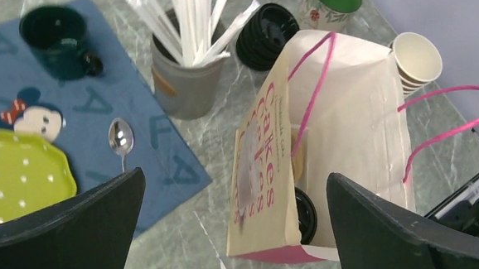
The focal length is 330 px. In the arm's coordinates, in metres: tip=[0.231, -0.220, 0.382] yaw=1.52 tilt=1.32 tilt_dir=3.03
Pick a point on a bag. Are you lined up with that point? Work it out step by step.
Bag: pixel (341, 112)
Spot straight below the gripper: (183, 252)
Error right in the image ~ 0.180 m
Error up in the image ~ 0.167 m
Image right, in the arm's axes = (cos(yaw), sin(yaw)) = (cos(1.52), sin(1.52)) = (0.051, 0.999)
Image up, in the arm's axes = (-sin(yaw), cos(yaw)) = (-0.999, 0.051)
Move = error right * image right + error up * image up = 0.180 * (0.051, 0.999) + 0.167 * (-0.999, 0.051) = (-0.158, 0.188) m
Target = tip + move = (0.231, -0.220) + (-0.158, 0.188) = (0.073, -0.032) m
Length of the move = sqrt((-0.158)**2 + 0.188**2) = 0.246 m
Lined up (within 0.02 m)? 0.246 >= 0.02, so no
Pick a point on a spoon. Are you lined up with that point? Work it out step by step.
Spoon: pixel (120, 132)
Spot straight below the gripper: (183, 252)
Error right in the image ~ -0.115 m
Error up in the image ~ 0.170 m
Image right, in the arm's axes = (cos(yaw), sin(yaw)) = (cos(1.52), sin(1.52)) = (0.051, 0.999)
Image up, in the arm's axes = (-sin(yaw), cos(yaw)) = (-0.999, 0.051)
Move = error right * image right + error up * image up = -0.115 * (0.051, 0.999) + 0.170 * (-0.999, 0.051) = (-0.176, -0.106) m
Target = tip + move = (0.231, -0.220) + (-0.176, -0.106) = (0.055, -0.326) m
Length of the move = sqrt((-0.176)**2 + (-0.106)**2) = 0.205 m
Lined up (within 0.02 m)? 0.205 >= 0.02, so no
